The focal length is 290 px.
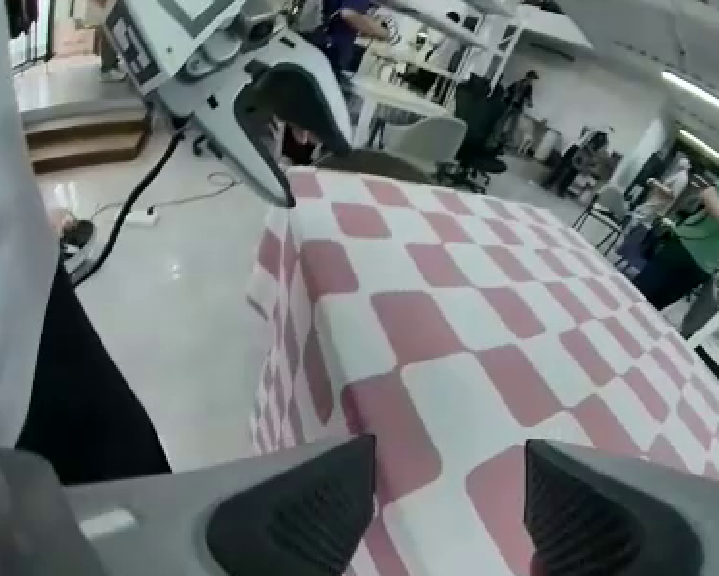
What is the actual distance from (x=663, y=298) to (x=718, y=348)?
20.70 inches

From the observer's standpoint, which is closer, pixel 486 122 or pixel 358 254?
pixel 358 254

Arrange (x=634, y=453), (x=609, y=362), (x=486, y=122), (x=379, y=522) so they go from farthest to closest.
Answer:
(x=486, y=122) > (x=609, y=362) > (x=634, y=453) > (x=379, y=522)

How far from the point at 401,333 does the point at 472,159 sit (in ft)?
8.951

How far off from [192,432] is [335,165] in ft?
2.909

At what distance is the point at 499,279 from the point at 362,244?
18.6 cm

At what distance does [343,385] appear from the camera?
0.691ft

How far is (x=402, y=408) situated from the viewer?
0.201m

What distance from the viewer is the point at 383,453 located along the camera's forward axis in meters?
0.174

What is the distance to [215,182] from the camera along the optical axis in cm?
188.6

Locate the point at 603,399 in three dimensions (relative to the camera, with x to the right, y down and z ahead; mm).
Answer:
(258, 126, 229)

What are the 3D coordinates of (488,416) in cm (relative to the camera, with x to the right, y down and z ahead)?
(9.8, 10.4, 20.3)

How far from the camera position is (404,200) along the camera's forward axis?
459 mm

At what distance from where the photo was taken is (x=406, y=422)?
0.632 ft

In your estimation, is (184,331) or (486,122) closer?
(184,331)

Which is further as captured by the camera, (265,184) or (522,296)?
(522,296)

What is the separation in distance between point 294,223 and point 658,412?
0.515 meters

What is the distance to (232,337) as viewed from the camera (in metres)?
1.120

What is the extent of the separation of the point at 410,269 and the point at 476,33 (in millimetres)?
3576

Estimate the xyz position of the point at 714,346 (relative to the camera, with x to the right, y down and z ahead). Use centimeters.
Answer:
(182.7, 32.0, 78.3)

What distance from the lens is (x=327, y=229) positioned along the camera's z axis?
34.8 cm

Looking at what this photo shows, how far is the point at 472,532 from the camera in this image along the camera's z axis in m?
0.139

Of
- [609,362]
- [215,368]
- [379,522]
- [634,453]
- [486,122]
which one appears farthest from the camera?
[486,122]
